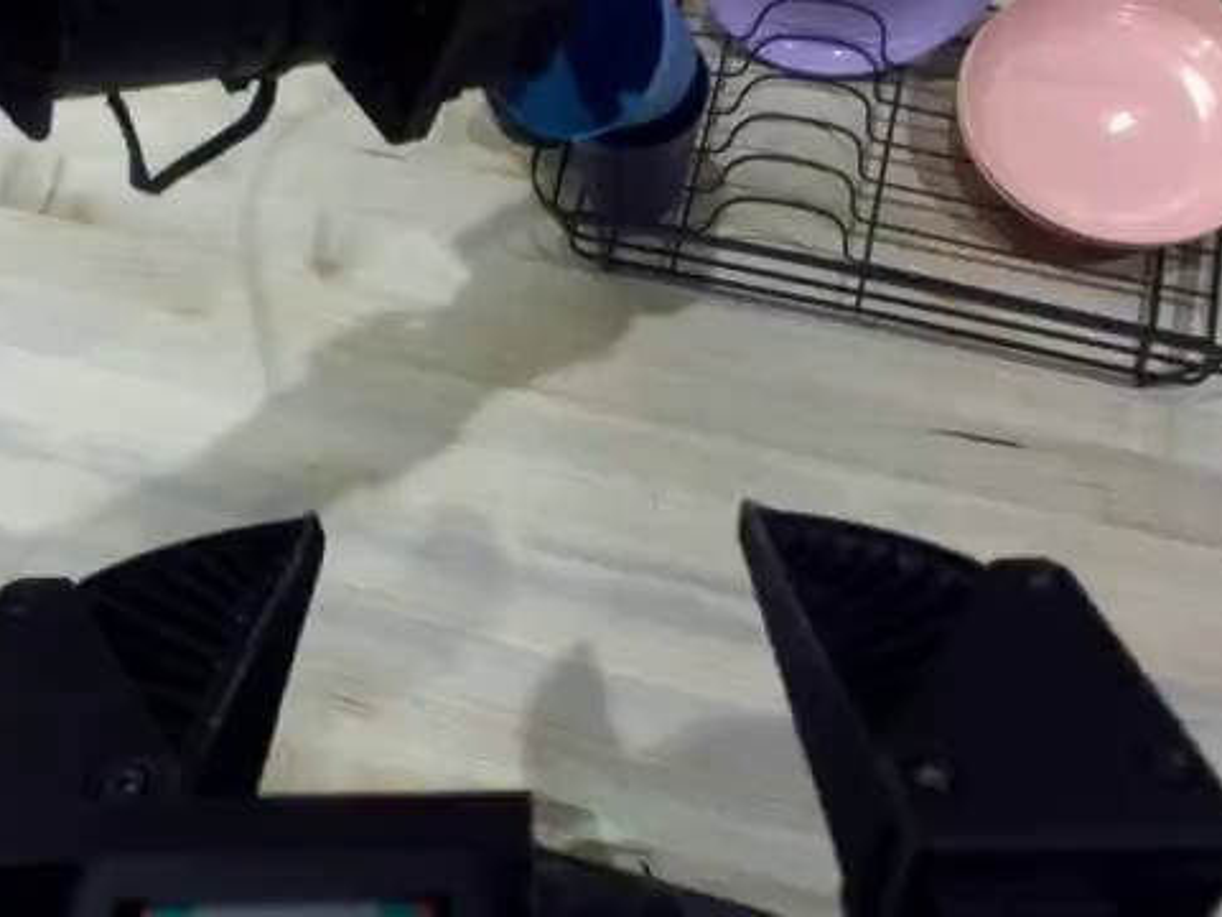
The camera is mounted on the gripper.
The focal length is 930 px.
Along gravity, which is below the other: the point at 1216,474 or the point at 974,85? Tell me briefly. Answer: The one that's lower is the point at 1216,474.
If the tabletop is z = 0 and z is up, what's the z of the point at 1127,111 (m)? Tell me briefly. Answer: Measured up from the tabletop, the point at 1127,111 is at 0.025 m.
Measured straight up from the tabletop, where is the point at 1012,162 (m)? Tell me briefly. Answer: Measured up from the tabletop, the point at 1012,162 is at 0.028 m.
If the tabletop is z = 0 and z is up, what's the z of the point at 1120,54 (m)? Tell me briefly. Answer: Relative to the tabletop, the height of the point at 1120,54 is 0.029 m.
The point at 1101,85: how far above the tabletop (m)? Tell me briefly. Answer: Relative to the tabletop, the height of the point at 1101,85 is 0.026 m.
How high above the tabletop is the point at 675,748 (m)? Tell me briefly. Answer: The point at 675,748 is 0.000 m above the tabletop.
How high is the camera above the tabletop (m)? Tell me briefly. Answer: The camera is 0.539 m above the tabletop.
